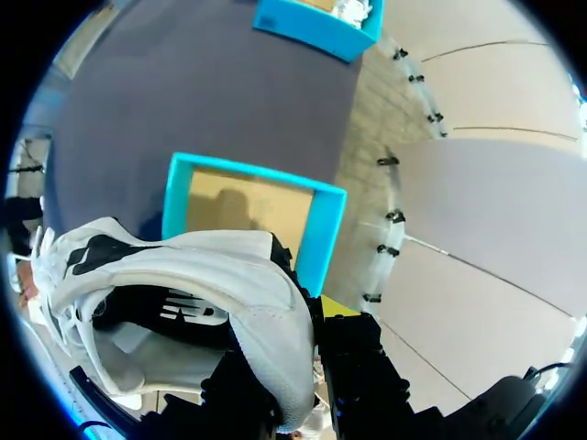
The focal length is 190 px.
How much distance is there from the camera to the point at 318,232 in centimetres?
40.9

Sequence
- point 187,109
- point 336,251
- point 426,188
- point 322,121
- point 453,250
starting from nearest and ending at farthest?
point 187,109 < point 322,121 < point 453,250 < point 426,188 < point 336,251

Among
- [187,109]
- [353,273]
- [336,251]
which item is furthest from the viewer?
[353,273]

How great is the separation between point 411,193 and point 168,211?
1587 mm

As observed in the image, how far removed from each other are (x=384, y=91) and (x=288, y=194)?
1.601 metres

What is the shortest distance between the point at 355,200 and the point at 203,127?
1264 mm

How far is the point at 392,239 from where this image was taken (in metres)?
1.687

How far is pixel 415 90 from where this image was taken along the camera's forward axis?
141.7 cm

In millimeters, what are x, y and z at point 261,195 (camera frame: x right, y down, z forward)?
(-100, -67, 424)

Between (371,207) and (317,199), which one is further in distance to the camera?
(371,207)

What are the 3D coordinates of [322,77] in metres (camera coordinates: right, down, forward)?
(0.043, -0.390, 0.398)

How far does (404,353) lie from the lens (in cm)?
120.8

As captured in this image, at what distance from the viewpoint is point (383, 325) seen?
1545 millimetres

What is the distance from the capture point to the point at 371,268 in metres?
1.693

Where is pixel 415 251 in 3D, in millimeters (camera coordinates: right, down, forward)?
(914, 217, 1416)

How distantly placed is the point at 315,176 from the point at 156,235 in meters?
0.412

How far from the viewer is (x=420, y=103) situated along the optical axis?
4.853ft

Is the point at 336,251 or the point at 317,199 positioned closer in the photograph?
the point at 317,199

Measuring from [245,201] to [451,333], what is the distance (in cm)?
148.3

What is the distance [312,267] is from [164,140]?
44.0 centimetres

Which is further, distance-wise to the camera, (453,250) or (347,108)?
(453,250)

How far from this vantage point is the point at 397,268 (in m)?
1.581

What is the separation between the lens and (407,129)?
1.489 metres
